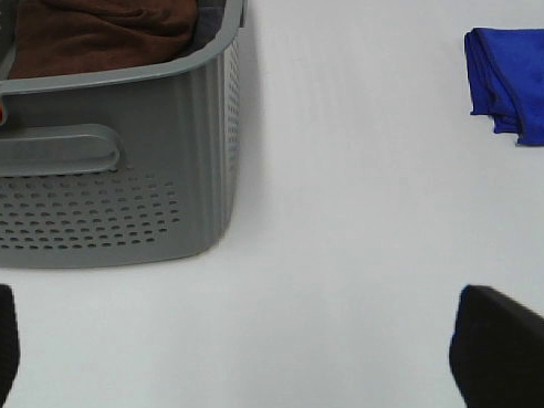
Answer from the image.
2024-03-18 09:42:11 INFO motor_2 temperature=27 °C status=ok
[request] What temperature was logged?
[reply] 27 °C
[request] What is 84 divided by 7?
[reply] 84 divided by 7 is 12.
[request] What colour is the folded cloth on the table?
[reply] Dark blue
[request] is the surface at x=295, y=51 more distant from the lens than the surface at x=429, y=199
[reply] yes
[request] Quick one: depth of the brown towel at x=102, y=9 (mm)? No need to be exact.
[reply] 503
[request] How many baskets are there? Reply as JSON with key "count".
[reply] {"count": 1}
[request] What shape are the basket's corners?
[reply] The basket's corners are rounded.
